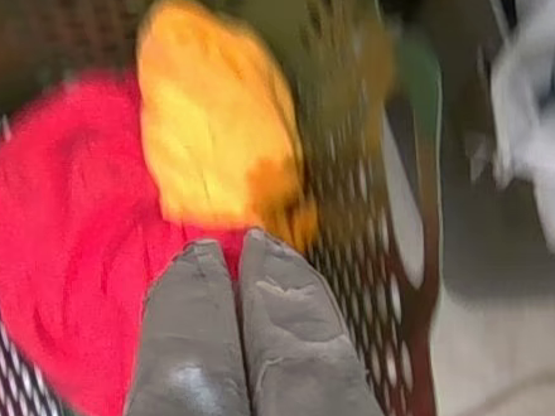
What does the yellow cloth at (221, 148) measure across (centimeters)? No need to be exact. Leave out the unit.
11
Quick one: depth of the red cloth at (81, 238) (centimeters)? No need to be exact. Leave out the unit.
58
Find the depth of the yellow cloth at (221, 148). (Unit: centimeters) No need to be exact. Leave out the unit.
59
